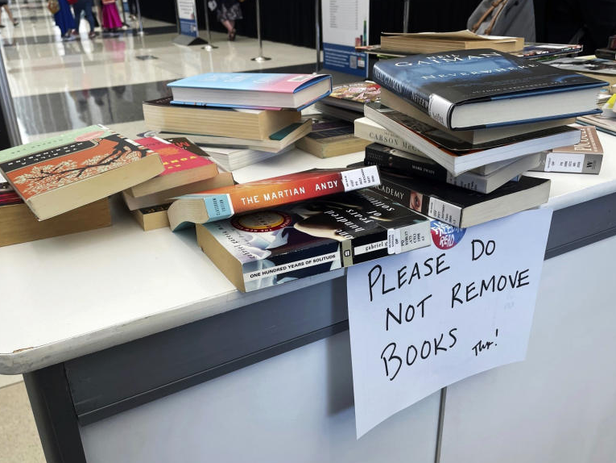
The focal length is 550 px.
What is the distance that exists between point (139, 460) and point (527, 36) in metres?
1.89

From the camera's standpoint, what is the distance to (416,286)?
719 millimetres

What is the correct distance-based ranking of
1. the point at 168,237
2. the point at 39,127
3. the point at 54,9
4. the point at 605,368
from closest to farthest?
the point at 168,237 < the point at 605,368 < the point at 39,127 < the point at 54,9

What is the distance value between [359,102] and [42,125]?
345cm

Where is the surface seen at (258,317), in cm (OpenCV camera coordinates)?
(-6, 10, 63)

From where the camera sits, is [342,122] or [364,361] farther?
[342,122]

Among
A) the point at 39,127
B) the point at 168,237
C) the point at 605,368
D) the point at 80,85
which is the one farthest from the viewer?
the point at 80,85

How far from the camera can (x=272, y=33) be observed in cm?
831

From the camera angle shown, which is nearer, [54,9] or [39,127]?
[39,127]

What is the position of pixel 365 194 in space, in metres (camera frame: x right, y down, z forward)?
(0.07, -0.05, 0.71)

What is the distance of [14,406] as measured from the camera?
1583mm

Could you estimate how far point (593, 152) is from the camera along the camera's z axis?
859 mm

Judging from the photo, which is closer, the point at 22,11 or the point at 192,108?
the point at 192,108

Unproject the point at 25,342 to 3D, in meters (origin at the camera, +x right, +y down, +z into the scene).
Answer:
(-0.26, 0.10, 0.49)

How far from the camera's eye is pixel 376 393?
73cm

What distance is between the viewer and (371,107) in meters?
0.82

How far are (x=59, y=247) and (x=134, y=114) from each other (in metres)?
3.54

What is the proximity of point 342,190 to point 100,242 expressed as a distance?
311 millimetres

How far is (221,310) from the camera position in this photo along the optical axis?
1.88 ft

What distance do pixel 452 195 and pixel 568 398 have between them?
594 mm

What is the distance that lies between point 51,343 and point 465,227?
0.49m

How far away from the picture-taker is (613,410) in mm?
1170

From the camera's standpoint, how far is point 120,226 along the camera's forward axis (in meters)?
0.73
